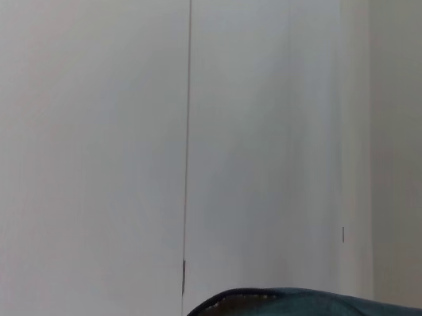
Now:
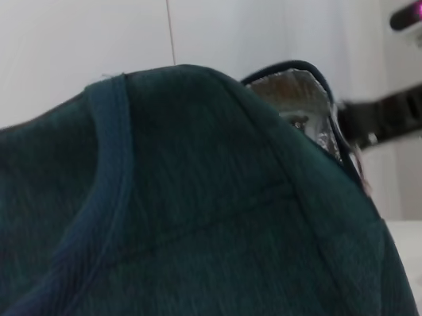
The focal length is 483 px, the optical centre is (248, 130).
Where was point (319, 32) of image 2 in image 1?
[318, 137]
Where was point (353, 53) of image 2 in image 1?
[345, 158]
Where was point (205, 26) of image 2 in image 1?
[219, 126]
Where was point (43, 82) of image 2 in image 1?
[58, 179]
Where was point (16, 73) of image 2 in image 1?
[33, 169]
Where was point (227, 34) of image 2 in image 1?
[238, 135]
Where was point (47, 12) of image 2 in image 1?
[75, 106]
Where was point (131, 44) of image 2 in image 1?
[149, 142]
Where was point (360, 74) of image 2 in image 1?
[349, 179]
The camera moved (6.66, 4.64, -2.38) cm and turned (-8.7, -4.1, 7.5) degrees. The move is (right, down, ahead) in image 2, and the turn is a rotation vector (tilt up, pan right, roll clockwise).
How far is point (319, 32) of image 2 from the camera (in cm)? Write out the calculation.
In image 1: (318, 137)
Lens distortion: small
Without the rotation = (318, 137) rotated by (8.7, 4.1, -7.5) degrees = (350, 51)
Shift in x = 350 − 319 = 31 px
Pixels from centre = 350 − 248 = 102 px
Depth = (focal length × move right − pixels from centre × move ahead) ÷ shift = (483 × 6.66 − 102 × (-2.38)) ÷ 31 = (3216.78 − (-242.76)) ÷ 31 = 3459.54 ÷ 31 = 111.6 cm
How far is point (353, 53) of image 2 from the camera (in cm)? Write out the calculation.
In image 1: (345, 158)
Lens distortion: small
Without the rotation = (345, 158) rotated by (8.7, 4.1, -7.5) degrees = (380, 69)
Shift in x = 380 − 353 = 27 px
Pixels from centre = 380 − 248 = 132 px
Depth = (focal length × move right − pixels from centre × move ahead) ÷ shift = (483 × 6.66 − 132 × (-2.38)) ÷ 27 = (3216.78 − (-314.16)) ÷ 27 = 3530.94 ÷ 27 = 130.8 cm
